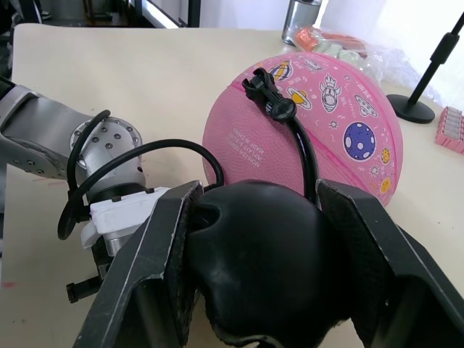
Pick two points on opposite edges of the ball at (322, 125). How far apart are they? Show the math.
Physical size ≈ 14.3 cm
Edges: (211, 110), (400, 136)
Size in pixels = √((400 - 211)² + (136 - 110)²) = 191 px
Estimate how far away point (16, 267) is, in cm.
22.4
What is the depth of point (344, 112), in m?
0.183
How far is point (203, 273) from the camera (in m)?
0.065
